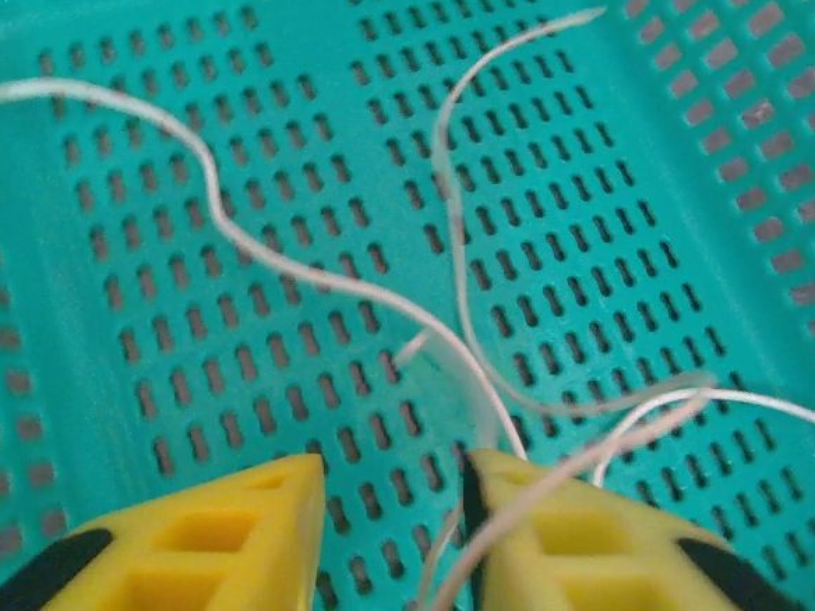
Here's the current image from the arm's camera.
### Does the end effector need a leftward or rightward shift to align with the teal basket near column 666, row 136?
right

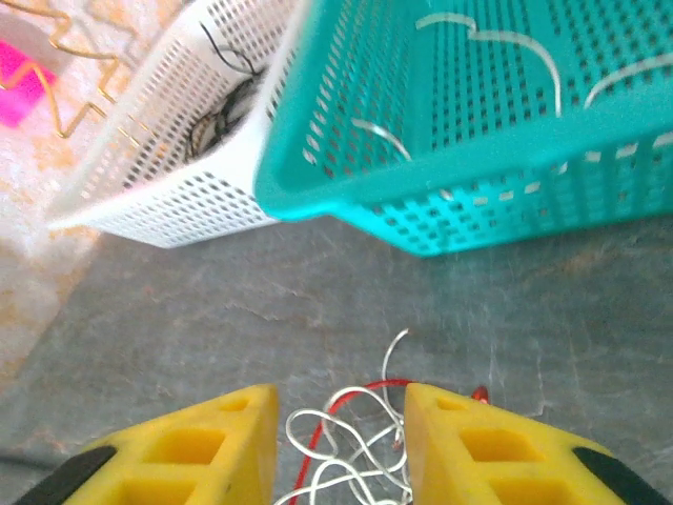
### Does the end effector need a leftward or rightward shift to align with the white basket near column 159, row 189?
left

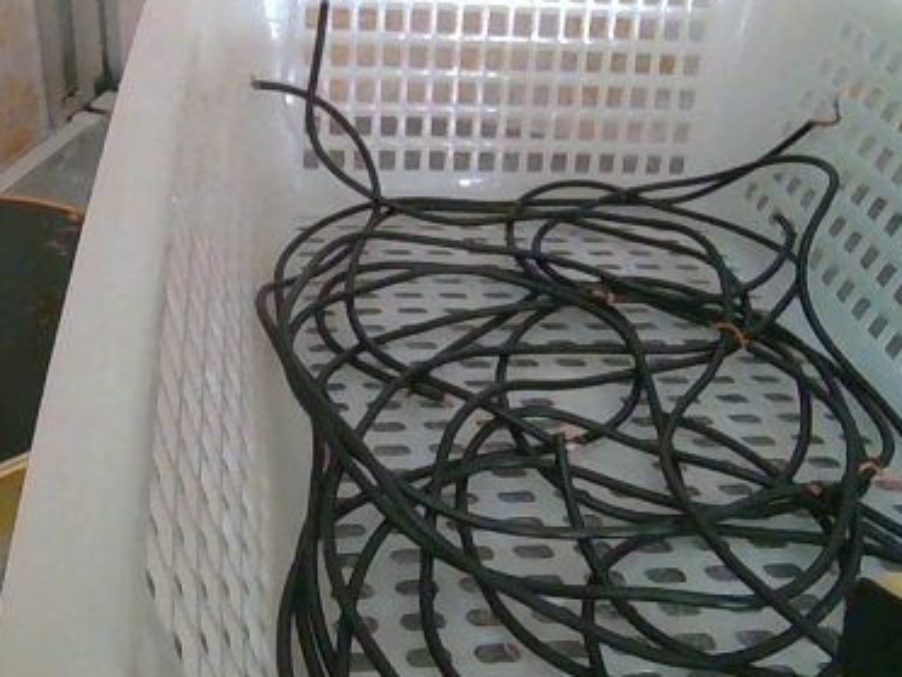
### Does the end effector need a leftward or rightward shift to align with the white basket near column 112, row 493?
left

